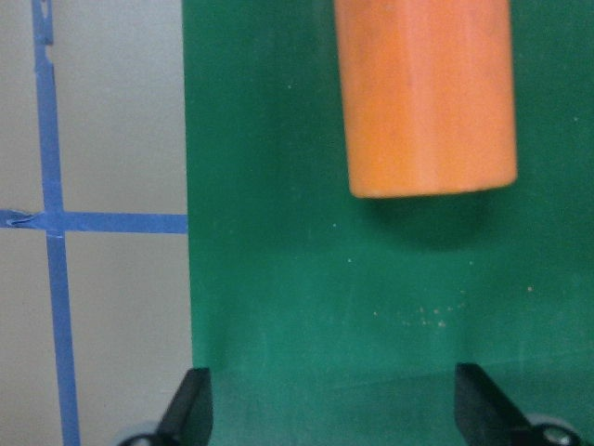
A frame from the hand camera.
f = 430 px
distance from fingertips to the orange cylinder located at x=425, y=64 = 4.5 in
